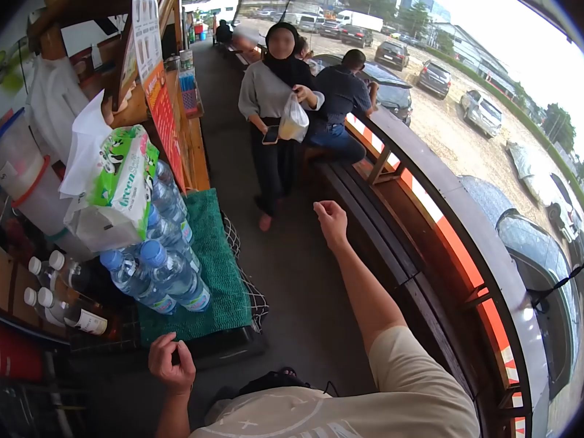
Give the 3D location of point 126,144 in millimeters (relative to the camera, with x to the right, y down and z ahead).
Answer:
(-237, -110, 247)

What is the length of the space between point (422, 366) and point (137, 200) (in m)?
0.446

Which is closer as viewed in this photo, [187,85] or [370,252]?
[187,85]

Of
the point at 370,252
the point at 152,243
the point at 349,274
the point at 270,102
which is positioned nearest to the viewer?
the point at 152,243

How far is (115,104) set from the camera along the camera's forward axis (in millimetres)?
391

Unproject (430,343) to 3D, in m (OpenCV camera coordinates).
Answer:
(0.849, 0.740, 1.010)

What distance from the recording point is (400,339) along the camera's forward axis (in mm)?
319

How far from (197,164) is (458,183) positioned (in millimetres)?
1890

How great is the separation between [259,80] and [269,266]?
4.282 feet

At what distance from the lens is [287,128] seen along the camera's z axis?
3.203ft

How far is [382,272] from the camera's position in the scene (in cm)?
127.1

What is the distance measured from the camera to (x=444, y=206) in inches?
52.71

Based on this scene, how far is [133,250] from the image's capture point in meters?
0.274

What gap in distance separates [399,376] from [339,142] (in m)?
1.847

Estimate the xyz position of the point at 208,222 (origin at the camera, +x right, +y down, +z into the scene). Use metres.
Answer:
(-0.214, 0.008, 0.553)

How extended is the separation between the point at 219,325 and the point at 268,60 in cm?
126.5

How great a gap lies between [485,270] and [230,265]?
152.7 centimetres

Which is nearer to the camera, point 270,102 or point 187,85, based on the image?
point 187,85

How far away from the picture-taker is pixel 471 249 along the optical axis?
1.112 metres

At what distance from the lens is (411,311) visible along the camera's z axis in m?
1.131

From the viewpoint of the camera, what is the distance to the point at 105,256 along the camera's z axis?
0.225 meters

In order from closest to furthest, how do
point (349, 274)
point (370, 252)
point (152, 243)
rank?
point (152, 243), point (349, 274), point (370, 252)
